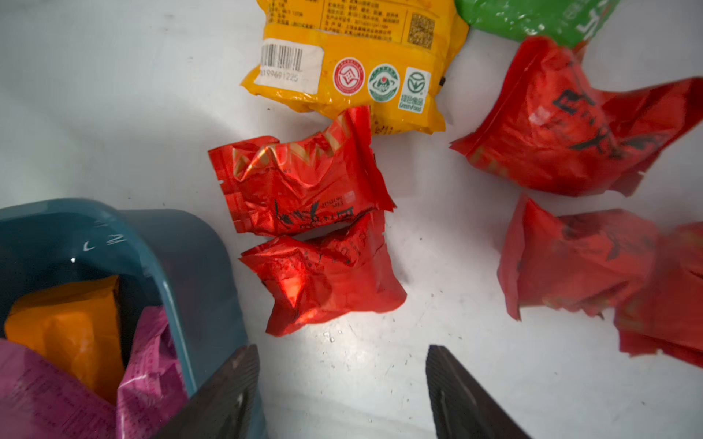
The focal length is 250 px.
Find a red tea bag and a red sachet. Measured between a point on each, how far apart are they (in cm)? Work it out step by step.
Red tea bag: at (328, 276), depth ~ 12.1 cm
Red sachet: at (296, 186), depth ~ 11.8 cm
Offset in the image plane ~ 4.3 cm
Depth offset = 12.1 - 11.8 = 0.3 cm
Distance = sqrt(offset in the image plane**2 + depth offset**2) = sqrt(4.3**2 + 0.3**2) = 4.3 cm
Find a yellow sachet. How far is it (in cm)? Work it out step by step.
Position in the image: (348, 53)
Edges: (258, 66), (447, 66)
Size in pixels = 447 - 258 = 189 px
Physical size ~ 9.6 cm
Depth = focal length * physical size / size in pixels = 250 * 9.6 / 189 = 12.7 cm
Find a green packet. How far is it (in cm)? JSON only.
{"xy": [569, 22], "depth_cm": 10.6}
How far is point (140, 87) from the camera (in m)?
0.16
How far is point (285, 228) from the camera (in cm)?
13.6
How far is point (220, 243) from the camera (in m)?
0.16
